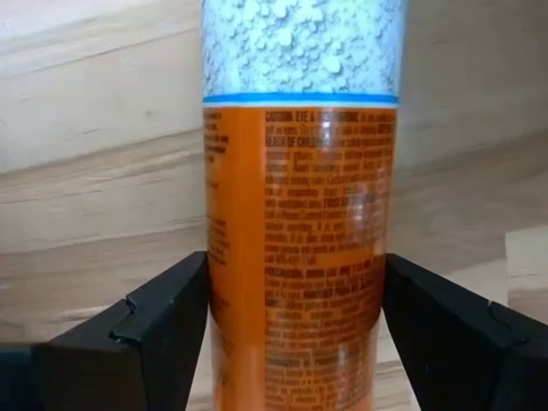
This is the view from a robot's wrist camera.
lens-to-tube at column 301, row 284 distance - 82 mm
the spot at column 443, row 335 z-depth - 74 mm
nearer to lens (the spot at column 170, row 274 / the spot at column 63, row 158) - The spot at column 170, row 274
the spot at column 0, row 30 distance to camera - 116 mm
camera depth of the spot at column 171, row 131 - 124 mm
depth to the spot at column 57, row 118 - 123 mm
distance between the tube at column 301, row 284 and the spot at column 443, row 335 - 30 mm
